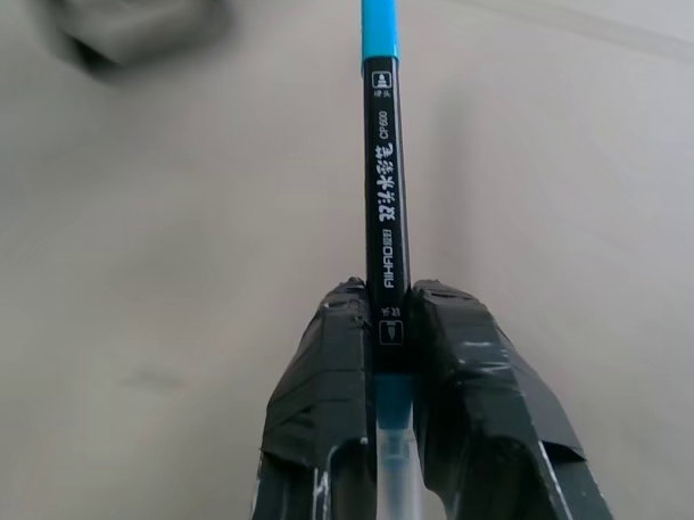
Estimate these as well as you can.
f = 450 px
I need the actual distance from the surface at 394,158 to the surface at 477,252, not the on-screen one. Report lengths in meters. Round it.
0.05 m

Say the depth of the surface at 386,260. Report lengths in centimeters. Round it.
9 cm

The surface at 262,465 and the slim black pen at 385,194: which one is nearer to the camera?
The surface at 262,465

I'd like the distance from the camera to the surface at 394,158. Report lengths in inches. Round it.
4 in

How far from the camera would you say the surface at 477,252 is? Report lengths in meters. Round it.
0.13 m

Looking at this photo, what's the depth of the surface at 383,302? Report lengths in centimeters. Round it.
9 cm

